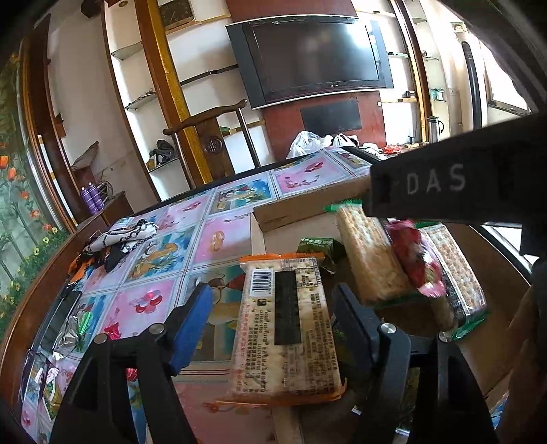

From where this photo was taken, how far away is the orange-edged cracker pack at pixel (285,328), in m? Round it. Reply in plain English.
I'd say 0.11 m.
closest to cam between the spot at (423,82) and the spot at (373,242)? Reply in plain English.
Closer: the spot at (373,242)
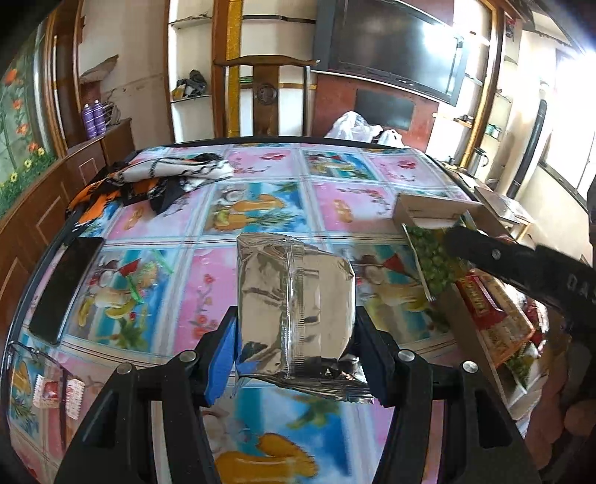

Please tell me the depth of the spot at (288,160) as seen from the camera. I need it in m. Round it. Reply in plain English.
It's about 0.42 m away.
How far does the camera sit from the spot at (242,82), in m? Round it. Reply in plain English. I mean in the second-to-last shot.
Maybe 1.23 m.
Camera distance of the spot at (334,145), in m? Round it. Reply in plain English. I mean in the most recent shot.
It's about 0.50 m away.
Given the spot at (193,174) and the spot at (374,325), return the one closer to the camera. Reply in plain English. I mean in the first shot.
The spot at (374,325) is the nearer one.
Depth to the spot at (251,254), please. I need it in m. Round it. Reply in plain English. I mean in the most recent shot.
About 0.12 m from the camera.
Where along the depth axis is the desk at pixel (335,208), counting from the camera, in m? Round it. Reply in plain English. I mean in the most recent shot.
Its depth is about 0.31 m.
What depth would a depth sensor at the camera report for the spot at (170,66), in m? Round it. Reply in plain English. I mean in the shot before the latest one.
Depth: 1.00 m.
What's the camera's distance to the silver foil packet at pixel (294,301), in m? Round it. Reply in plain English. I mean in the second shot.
0.10 m from the camera.
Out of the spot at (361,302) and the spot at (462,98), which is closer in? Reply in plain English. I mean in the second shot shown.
It's the spot at (361,302).
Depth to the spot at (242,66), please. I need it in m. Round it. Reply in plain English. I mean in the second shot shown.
I'd estimate 1.02 m.
